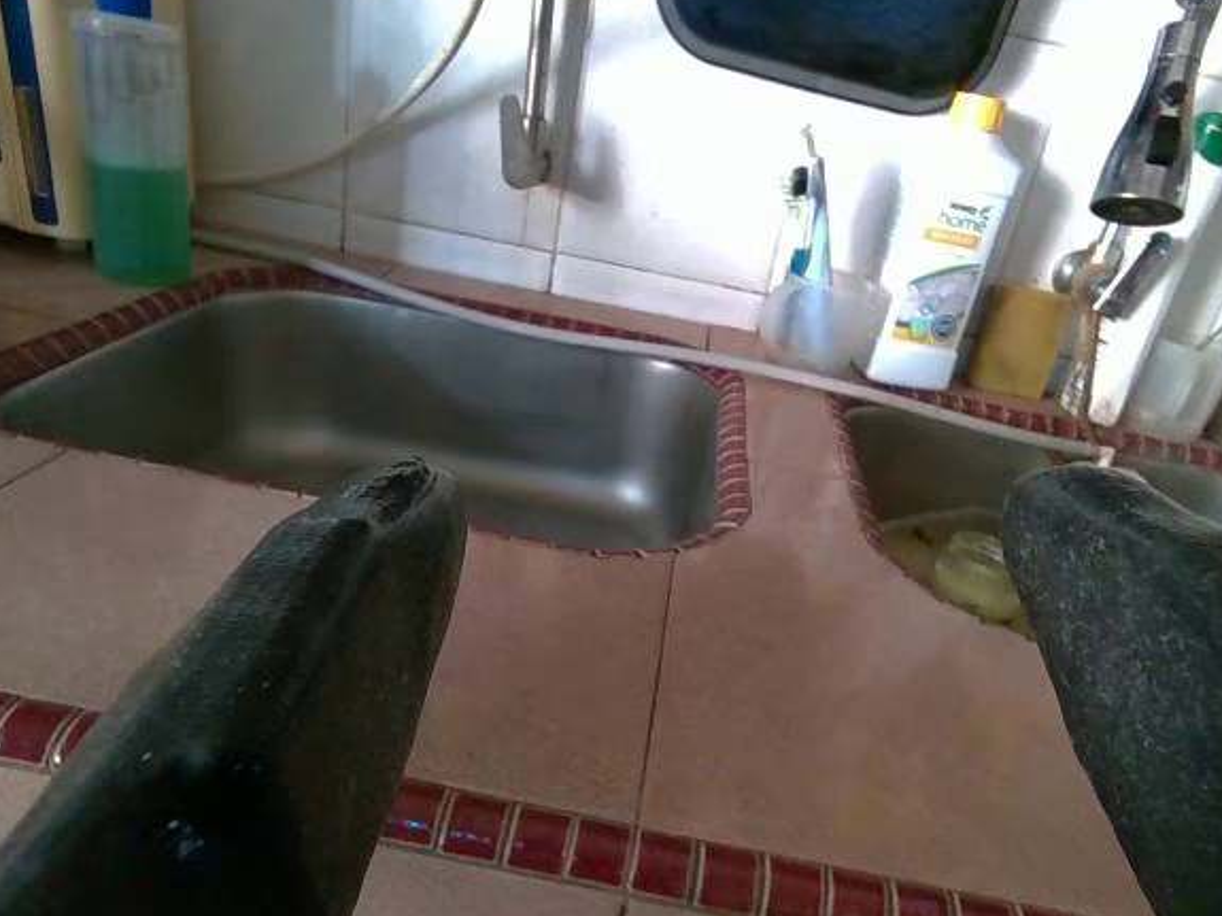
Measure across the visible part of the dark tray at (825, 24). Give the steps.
Physical size ≈ 24.8 cm
Edge pixels: (668, 24), (1006, 24)
Apparent size = 1006 − 668 = 338 px
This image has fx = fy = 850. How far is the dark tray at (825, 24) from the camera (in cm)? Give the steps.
Depth = focal length × physical size / apparent size = 850 × 24.8 / 338 = 62.4 cm
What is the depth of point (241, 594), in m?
0.066
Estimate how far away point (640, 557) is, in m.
0.394
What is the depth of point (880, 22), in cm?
61.9
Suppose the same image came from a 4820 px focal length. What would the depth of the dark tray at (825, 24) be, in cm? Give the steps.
Depth = focal length × physical size / apparent size = 4820 × 24.8 / 338 = 353.7 cm
